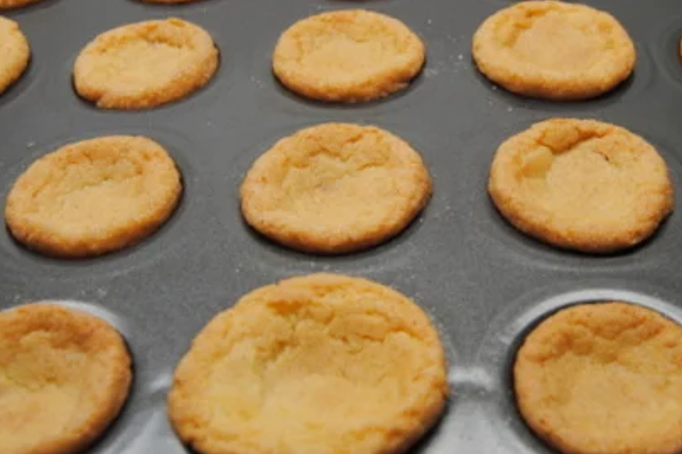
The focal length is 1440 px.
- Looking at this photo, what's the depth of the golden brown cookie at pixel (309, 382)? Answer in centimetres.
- About 30.8 centimetres
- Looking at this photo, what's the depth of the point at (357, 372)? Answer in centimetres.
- About 31.0 centimetres
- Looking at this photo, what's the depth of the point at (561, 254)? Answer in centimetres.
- About 33.4 centimetres
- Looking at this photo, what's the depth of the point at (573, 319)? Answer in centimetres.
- About 31.3 centimetres
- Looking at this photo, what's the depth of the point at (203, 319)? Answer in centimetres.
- About 31.6 centimetres
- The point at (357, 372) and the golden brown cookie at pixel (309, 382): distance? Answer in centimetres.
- About 1.0 centimetres
